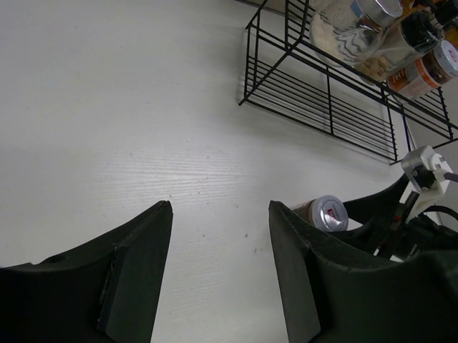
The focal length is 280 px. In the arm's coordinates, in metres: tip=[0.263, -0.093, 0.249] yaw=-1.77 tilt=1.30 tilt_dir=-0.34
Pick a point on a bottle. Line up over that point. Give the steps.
Bottle: pixel (348, 28)
Going straight down, the gripper lands at: (139, 252)
Gap right in the image ≈ 0.202 m
Gap up in the image ≈ 0.272 m
Image right, in the arm's axes = (cos(yaw), sin(yaw)) = (cos(-1.77), sin(-1.77)) = (-0.198, -0.980)
Image up, in the arm's axes = (-sin(yaw), cos(yaw)) = (0.980, -0.198)
Move = gap right × image right + gap up × image up = 0.202 × (-0.198, -0.980) + 0.272 × (0.980, -0.198) = (0.227, -0.252) m
Target = tip + move = (0.263, -0.093) + (0.227, -0.252) = (0.490, -0.345) m
Length of the move = √(0.227² + (-0.252)²) = 0.339 m
Lined up before moving (within 0.02 m)? 0.339 ≥ 0.02, so no
